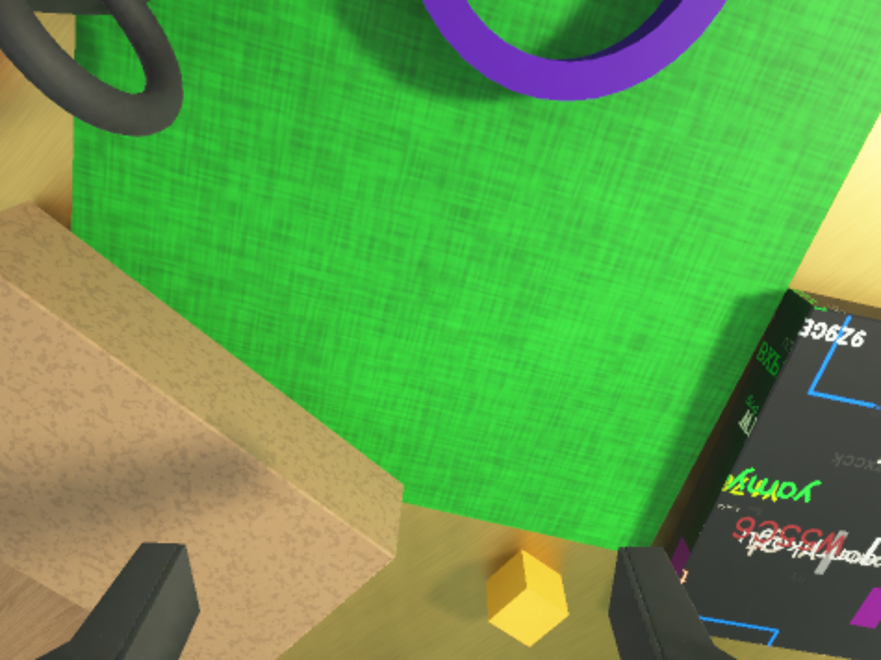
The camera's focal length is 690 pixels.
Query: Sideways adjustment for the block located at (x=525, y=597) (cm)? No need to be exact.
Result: right by 4
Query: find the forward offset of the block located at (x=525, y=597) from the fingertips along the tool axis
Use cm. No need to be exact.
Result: 11
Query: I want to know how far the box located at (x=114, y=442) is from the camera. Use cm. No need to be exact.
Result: 24
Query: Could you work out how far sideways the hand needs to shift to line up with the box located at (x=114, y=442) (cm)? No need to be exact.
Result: left by 10
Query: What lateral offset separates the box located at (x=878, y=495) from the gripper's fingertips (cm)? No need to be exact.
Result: right by 18
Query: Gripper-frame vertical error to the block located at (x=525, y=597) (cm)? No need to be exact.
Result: down by 11
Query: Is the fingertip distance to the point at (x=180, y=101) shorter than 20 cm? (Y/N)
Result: Y
